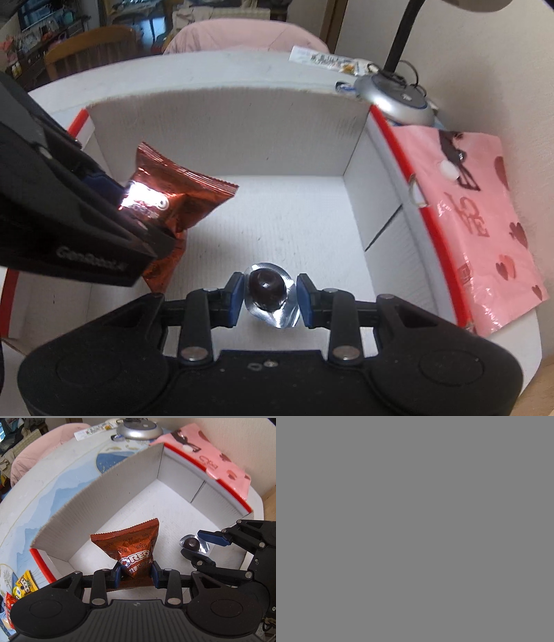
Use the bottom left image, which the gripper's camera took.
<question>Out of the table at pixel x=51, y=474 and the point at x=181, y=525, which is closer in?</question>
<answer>The closer one is the point at x=181, y=525.</answer>
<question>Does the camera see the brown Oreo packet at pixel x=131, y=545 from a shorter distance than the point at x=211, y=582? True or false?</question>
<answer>false</answer>
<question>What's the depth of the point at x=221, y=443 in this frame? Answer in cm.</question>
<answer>Around 34.1cm.</answer>
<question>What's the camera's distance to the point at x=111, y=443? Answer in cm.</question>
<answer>I'd say 35.3cm.</answer>
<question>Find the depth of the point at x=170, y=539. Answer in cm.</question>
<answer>24.4cm, roughly.</answer>
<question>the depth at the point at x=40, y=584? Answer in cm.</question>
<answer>Its depth is about 20.3cm.</answer>
